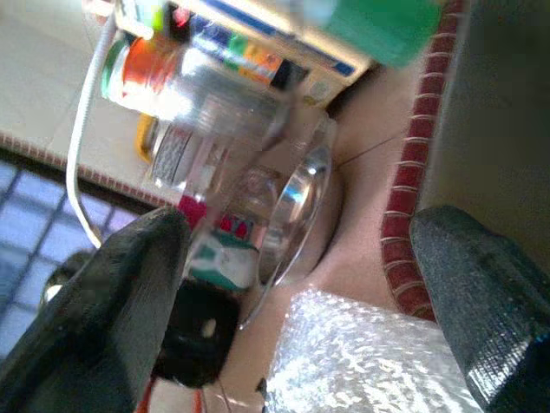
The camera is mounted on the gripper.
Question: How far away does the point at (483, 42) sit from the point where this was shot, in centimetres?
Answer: It's roughly 27.2 centimetres from the lens.

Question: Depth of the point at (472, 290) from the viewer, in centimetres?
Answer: Roughly 7.0 centimetres.

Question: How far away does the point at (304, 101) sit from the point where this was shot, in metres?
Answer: Close to 0.427 metres.

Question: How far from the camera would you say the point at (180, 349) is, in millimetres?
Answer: 488 millimetres.

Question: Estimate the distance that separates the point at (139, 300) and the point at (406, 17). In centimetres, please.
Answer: Straight line: 30.6 centimetres.

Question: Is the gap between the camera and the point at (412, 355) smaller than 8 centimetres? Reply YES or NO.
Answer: NO

